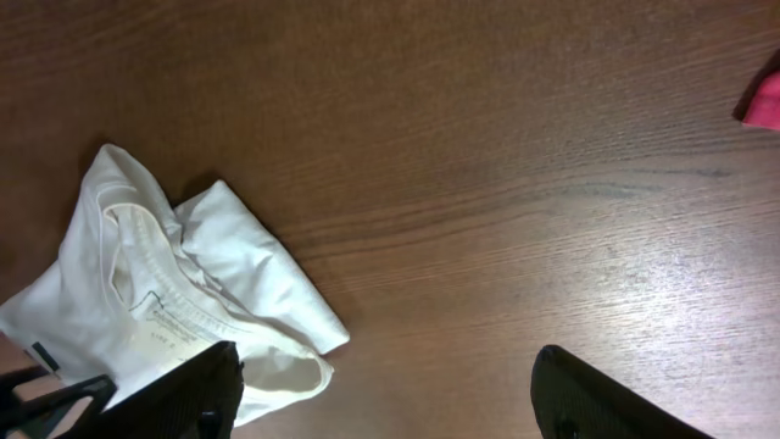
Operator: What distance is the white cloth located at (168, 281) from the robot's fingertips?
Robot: 22.9 centimetres
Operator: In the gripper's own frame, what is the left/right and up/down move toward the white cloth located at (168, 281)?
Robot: 15.0 centimetres to the left, 8.0 centimetres down
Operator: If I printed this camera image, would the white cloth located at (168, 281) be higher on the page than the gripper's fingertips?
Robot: yes
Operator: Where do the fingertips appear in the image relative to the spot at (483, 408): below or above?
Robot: above
